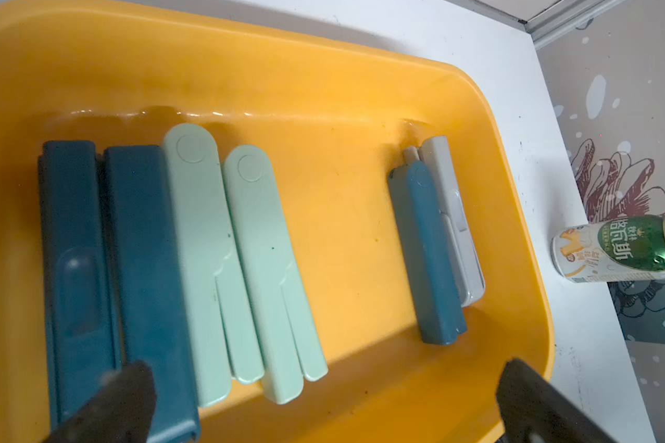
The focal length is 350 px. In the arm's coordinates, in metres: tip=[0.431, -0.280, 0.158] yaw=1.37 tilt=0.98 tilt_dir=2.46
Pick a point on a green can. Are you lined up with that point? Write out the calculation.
Green can: pixel (630, 248)
Where the gripper would land, going straight down: (204, 350)
Gap right in the image: about 0.425 m
Gap up in the image: about 0.079 m
Image right, in the arm's axes = (cos(yaw), sin(yaw)) = (cos(1.37), sin(1.37)) = (0.199, 0.980)
Image up, in the arm's axes = (-sin(yaw), cos(yaw)) = (-0.980, 0.199)
Move = gap right * image right + gap up * image up = 0.425 * (0.199, 0.980) + 0.079 * (-0.980, 0.199) = (0.007, 0.432) m
New position = tip + move = (0.431, -0.280) + (0.007, 0.432) = (0.438, 0.152) m
Length of the move = sqrt(0.007^2 + 0.432^2) = 0.432 m
Lined up (within 0.02 m)? 0.432 >= 0.02, so no
